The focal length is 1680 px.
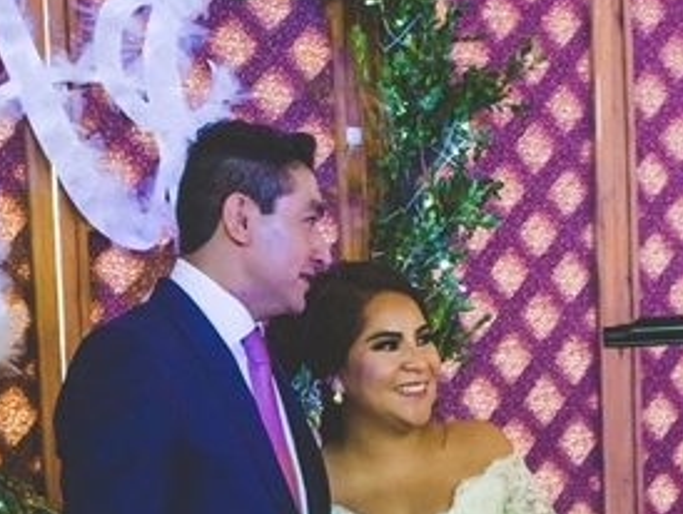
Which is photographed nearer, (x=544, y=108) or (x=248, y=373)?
(x=248, y=373)

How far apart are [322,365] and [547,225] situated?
102cm

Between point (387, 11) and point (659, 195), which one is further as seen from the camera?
point (659, 195)

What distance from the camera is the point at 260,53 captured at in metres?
3.02

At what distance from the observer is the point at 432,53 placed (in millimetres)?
2944

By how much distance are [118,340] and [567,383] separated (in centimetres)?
156

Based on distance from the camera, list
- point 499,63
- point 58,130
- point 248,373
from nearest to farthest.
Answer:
point 248,373
point 58,130
point 499,63

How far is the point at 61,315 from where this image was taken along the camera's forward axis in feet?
9.06

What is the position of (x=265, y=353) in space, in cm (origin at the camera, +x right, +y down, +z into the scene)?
(-10, 12, 219)

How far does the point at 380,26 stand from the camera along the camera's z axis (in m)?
3.04

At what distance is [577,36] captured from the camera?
339cm

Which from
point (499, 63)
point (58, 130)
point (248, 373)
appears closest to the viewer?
point (248, 373)

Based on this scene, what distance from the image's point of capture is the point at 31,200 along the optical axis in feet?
9.04

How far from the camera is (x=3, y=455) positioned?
2.70 metres

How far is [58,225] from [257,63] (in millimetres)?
484

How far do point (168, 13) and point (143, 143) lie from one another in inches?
9.0

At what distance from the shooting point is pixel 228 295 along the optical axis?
7.03 feet

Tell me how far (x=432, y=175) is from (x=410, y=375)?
65 cm

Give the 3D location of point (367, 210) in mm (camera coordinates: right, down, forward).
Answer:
(48, -85, 3107)

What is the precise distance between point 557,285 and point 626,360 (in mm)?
225

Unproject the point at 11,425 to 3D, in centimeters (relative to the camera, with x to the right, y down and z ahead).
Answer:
(-52, 26, 272)

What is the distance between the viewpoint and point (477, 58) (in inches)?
128

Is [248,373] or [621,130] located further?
[621,130]
